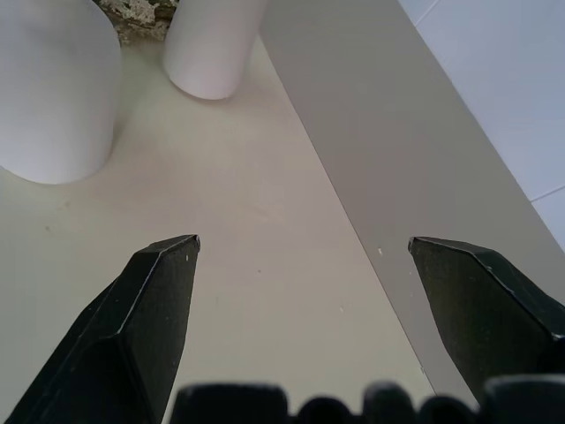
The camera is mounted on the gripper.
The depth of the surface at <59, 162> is 230 millimetres.
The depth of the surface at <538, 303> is 63 millimetres.
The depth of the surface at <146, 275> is 70 millimetres.
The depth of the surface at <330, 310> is 336 millimetres.
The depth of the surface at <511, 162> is 589 millimetres.
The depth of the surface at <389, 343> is 355 millimetres.
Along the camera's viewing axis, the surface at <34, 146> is 211 millimetres out.
